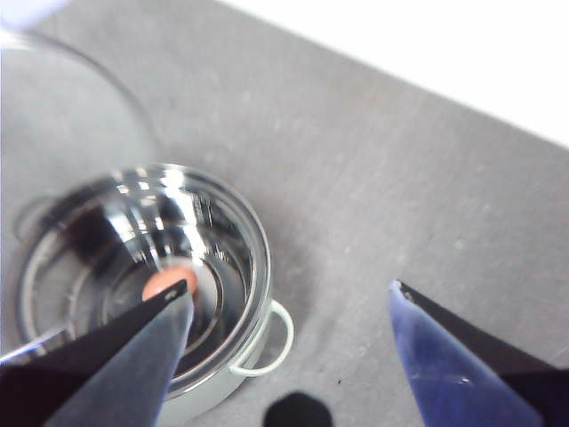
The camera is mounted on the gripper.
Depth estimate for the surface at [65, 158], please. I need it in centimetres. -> 59.4 centimetres
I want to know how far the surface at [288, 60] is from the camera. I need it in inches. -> 29.0 inches
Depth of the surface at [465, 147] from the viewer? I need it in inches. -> 25.6 inches
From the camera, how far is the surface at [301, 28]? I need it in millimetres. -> 769 millimetres
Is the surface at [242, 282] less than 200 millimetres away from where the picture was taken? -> no
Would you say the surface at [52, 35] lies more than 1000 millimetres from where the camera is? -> no
